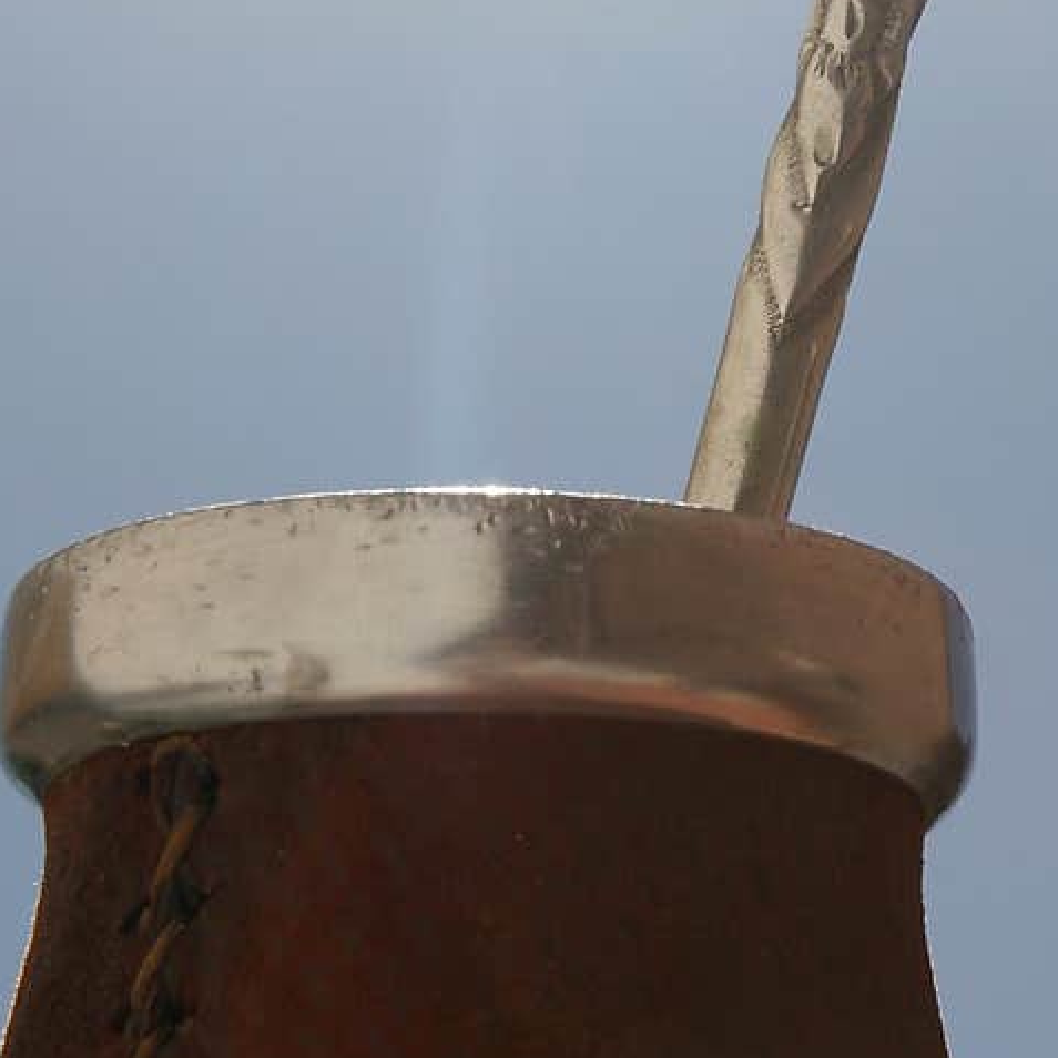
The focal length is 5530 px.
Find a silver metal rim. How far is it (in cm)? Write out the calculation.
Pixel: (486, 628)
Edge pixels: (14, 617), (968, 637)
Span in pixels = sqrt((968 - 14)^2 + (637 - 617)^2) = 954 px
True span ≈ 6.8 cm
Distance = focal length * true span / span in pixels = 5530 * 6.8 / 954 = 39.4 cm
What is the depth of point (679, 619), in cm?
39.1
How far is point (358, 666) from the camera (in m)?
0.389
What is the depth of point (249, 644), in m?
0.392
